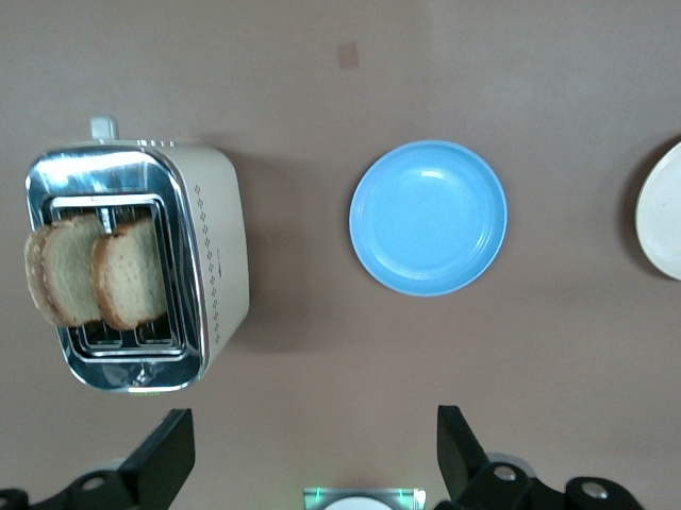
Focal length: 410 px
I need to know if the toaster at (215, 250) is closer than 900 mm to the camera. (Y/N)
Y

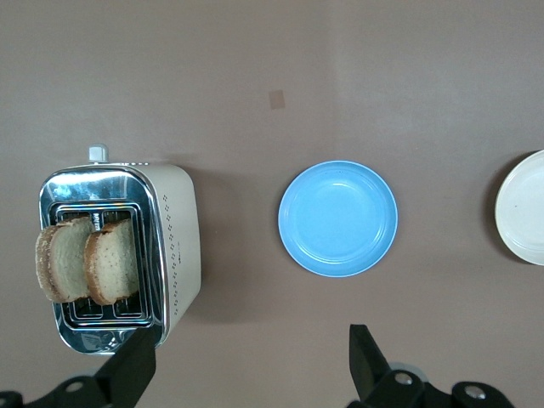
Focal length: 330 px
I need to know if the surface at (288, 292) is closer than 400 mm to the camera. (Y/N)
N

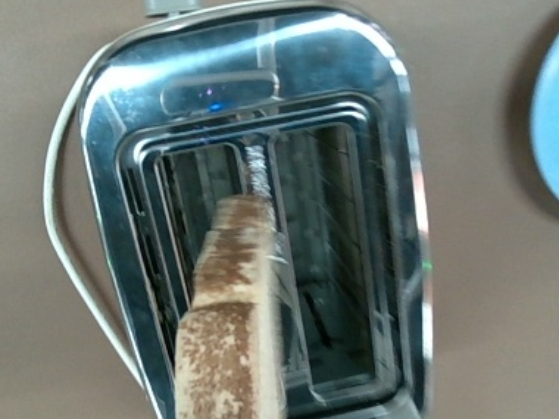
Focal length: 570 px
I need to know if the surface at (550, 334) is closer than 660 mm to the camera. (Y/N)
Y

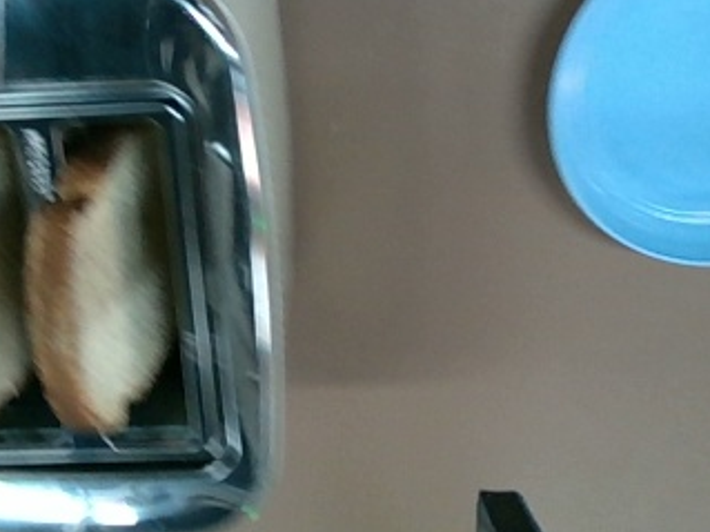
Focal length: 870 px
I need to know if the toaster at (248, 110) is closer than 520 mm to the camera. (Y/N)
Y

